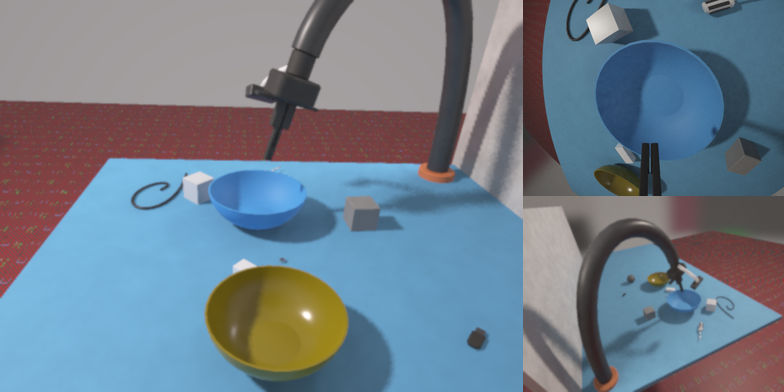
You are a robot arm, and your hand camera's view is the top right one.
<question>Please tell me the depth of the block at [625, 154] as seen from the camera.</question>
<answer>About 314 mm.</answer>
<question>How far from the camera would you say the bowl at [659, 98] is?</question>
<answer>The depth is 240 mm.</answer>
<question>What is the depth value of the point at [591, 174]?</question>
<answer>Approximately 506 mm.</answer>
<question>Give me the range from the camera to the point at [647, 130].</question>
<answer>Around 256 mm.</answer>
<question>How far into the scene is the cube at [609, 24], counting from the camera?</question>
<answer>It's 164 mm away.</answer>
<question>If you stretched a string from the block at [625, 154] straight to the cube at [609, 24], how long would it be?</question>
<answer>It's about 291 mm.</answer>
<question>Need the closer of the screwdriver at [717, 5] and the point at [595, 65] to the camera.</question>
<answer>Going with the screwdriver at [717, 5].</answer>
